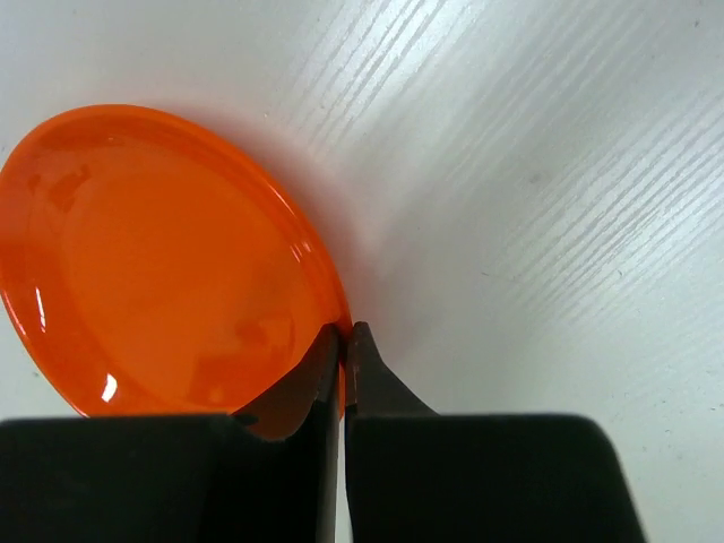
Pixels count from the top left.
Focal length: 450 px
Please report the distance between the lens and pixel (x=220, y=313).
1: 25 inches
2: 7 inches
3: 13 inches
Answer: 2
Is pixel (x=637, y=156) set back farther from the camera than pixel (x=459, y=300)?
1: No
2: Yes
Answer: 1
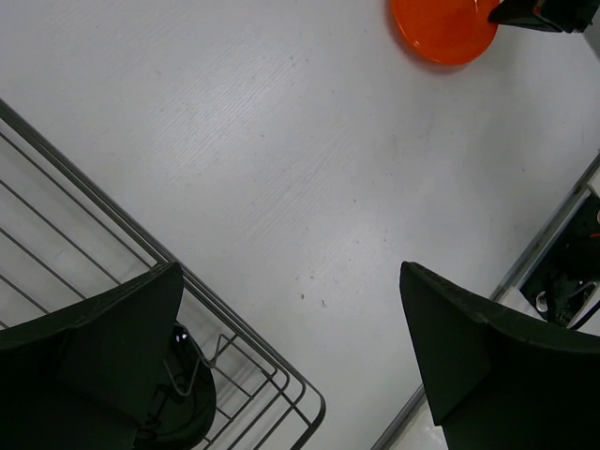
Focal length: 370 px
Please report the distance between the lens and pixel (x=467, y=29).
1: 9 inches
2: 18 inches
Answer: 2
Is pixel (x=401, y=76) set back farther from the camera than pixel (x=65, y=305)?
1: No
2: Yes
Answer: 2
